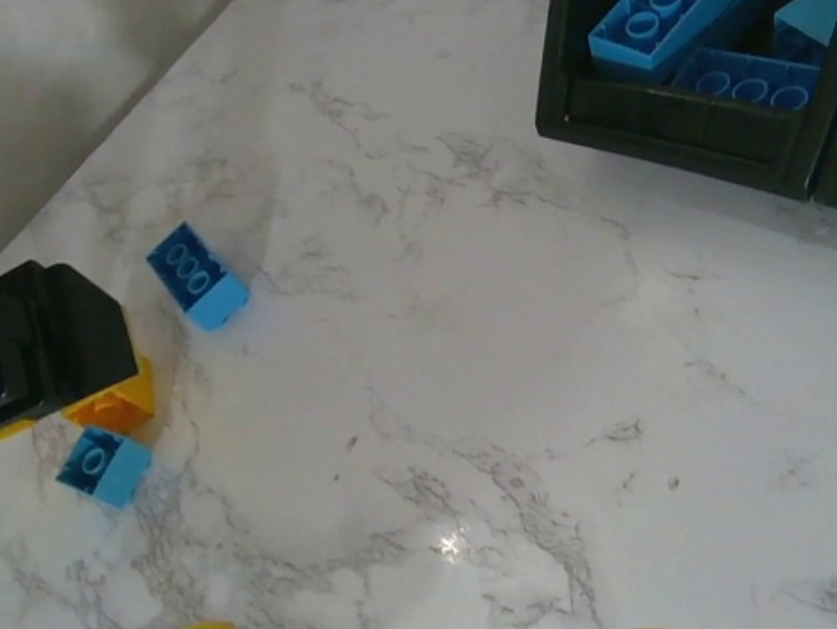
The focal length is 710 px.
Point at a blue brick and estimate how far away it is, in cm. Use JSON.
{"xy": [805, 24], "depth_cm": 27.1}
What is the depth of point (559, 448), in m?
0.270
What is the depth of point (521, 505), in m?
0.265
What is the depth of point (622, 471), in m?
0.256
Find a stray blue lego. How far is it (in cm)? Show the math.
Pixel: (185, 266)
Edges: (175, 299), (218, 259)
Size in pixels = sqrt((218 - 175)**2 + (299 - 259)**2) = 59 px
True size ~ 3.1 cm
Depth = focal length * true size / size in pixels = 710 * 3.1 / 59 = 37.3 cm
